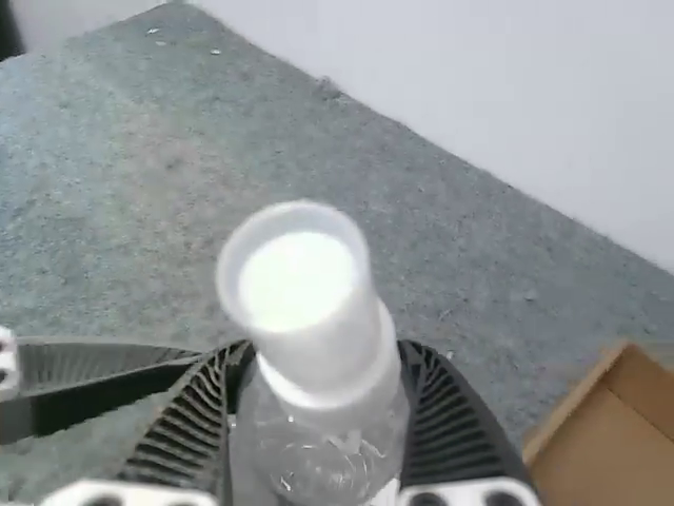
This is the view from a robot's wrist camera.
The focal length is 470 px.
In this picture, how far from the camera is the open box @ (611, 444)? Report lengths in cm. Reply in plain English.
Seen from the camera, the open box @ (611, 444) lies at a depth of 36.0 cm.
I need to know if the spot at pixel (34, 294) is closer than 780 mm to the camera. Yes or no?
yes
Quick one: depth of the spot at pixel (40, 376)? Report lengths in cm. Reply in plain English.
Looking through the camera, the spot at pixel (40, 376) is about 15.2 cm away.
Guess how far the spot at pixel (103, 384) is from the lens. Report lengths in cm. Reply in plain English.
The spot at pixel (103, 384) sits 16.0 cm from the camera.
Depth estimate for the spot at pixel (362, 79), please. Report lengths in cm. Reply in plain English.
The camera sees the spot at pixel (362, 79) at a depth of 54.6 cm.
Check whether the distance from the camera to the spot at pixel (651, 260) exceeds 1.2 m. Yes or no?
no
